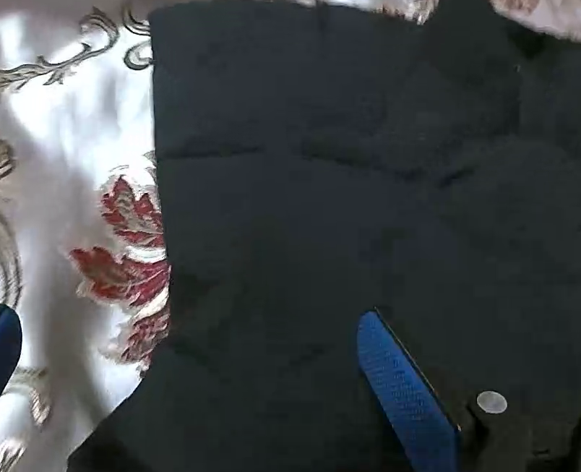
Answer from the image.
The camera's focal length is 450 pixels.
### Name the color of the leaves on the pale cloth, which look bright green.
The leaves on the pale cloth are red, not bright green.

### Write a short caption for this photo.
Black fabric laid out on a pale, ornately patterned cloth.

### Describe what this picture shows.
A piece of black fabric lies spread over a shiny, pale cloth with a red leaf and scroll pattern, with blue and black parts of what is likely a gripper at the lower edges.

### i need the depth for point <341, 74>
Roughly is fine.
22 cm

